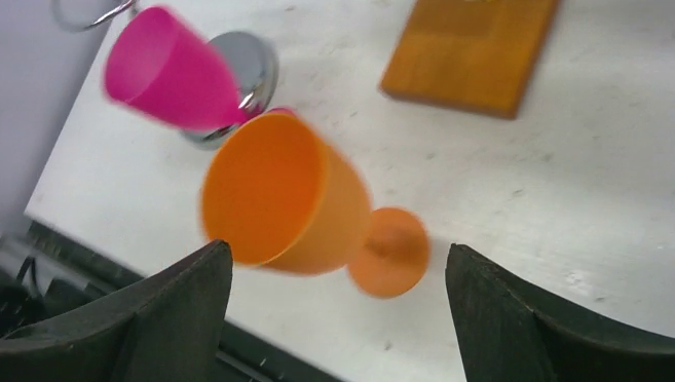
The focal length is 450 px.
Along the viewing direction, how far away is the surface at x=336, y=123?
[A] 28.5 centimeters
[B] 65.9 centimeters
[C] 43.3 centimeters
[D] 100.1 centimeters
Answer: [C]
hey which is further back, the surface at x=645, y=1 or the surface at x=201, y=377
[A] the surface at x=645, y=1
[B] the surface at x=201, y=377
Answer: [A]
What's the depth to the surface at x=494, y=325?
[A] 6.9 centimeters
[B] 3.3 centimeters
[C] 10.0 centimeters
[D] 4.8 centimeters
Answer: [C]
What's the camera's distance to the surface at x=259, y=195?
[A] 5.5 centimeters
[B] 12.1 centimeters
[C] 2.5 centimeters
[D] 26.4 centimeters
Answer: [D]
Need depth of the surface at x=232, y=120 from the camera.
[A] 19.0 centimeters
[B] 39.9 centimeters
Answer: [B]
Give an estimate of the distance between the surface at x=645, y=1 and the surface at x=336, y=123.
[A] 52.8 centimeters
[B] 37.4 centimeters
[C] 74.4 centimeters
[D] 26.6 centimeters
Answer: [D]
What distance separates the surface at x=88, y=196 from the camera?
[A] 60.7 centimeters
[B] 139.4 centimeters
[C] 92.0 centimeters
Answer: [A]
